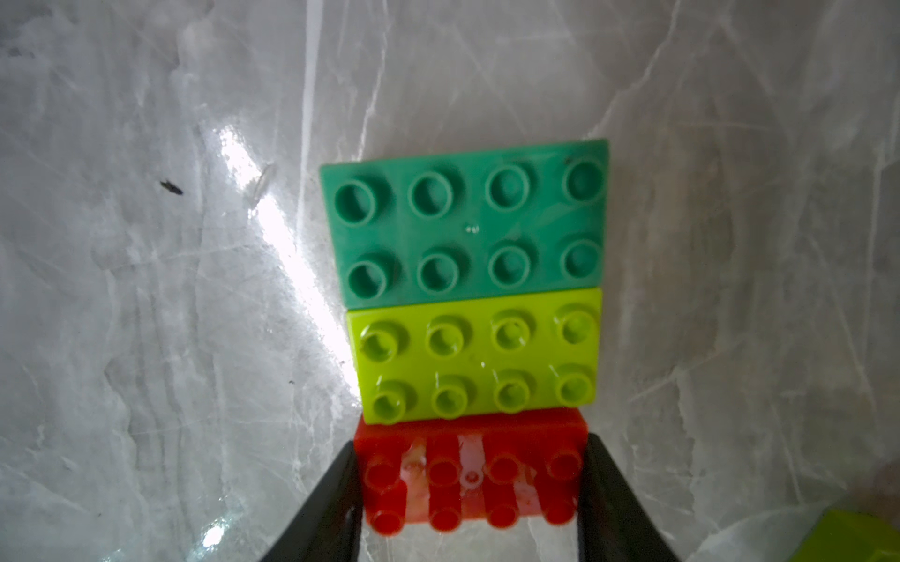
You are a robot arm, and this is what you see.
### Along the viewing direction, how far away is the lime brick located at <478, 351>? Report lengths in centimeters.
About 7.7 centimeters.

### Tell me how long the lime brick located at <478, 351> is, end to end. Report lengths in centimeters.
About 6.0 centimeters.

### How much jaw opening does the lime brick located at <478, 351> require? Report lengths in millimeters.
About 29 millimeters.

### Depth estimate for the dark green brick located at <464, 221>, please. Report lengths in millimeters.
About 69 millimeters.

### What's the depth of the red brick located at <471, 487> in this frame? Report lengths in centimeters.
About 8.6 centimeters.

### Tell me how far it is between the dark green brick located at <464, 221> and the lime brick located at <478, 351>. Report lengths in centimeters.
About 3.0 centimeters.

